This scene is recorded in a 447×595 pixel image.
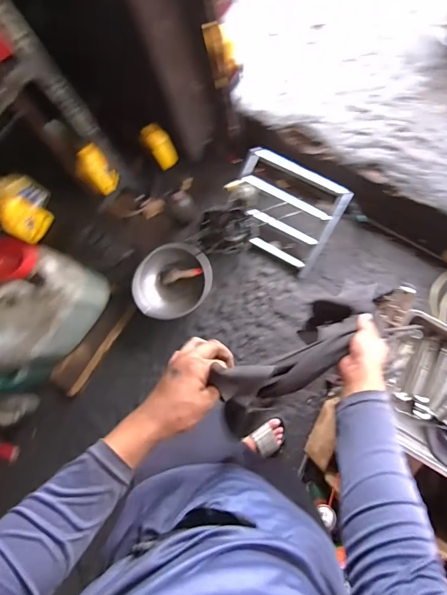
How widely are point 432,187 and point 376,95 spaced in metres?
0.41

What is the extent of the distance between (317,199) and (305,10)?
792 mm

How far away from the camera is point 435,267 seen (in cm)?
137.5

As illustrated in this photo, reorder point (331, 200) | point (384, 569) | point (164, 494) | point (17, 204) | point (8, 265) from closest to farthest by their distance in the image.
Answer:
point (384, 569) → point (164, 494) → point (8, 265) → point (17, 204) → point (331, 200)

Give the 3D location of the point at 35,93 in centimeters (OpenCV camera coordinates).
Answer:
(-52.9, -58.1, 104.6)

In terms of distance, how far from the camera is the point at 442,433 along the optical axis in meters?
0.92

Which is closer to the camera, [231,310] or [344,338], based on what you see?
[344,338]

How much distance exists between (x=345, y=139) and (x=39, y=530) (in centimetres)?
137.7

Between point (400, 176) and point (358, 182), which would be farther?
point (358, 182)

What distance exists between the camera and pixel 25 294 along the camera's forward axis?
1066mm

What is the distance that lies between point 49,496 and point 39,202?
1196 mm

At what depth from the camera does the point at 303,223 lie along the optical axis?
136.9cm

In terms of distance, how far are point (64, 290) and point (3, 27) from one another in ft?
2.12

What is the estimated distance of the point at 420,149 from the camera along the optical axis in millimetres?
1290

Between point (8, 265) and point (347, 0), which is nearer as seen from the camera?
point (8, 265)

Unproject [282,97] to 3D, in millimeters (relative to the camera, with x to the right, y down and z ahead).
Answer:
(234, -787, 1381)

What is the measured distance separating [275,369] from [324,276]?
1.02 metres

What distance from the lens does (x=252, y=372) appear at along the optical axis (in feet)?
1.56

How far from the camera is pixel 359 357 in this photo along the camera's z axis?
1.711ft

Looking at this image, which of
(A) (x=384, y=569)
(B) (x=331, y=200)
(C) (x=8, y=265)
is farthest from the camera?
(B) (x=331, y=200)

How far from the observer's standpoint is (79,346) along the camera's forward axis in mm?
1433

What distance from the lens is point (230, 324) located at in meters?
1.42

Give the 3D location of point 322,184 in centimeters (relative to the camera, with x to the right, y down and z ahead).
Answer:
(38.3, -43.6, 134.5)
